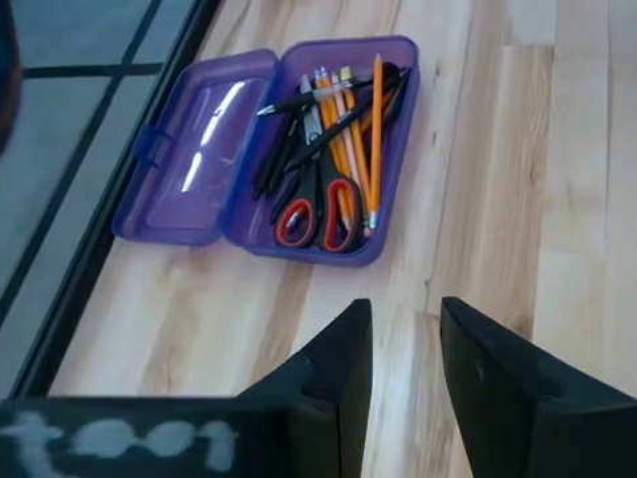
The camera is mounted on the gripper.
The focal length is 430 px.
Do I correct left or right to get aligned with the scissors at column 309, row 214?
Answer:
Left
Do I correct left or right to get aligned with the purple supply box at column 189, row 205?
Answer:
Left
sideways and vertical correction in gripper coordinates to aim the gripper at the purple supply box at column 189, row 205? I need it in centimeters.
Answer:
18.9 cm to the left / 5.2 cm down
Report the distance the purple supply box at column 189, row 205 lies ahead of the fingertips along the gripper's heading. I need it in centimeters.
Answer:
30.9 cm
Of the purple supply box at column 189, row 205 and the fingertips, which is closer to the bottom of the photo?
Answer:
The fingertips
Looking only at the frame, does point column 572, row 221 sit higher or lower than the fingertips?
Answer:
Higher
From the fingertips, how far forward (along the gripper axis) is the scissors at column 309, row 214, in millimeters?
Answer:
255 mm
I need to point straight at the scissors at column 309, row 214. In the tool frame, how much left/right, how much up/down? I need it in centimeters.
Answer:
6.2 cm to the left / 4.6 cm down
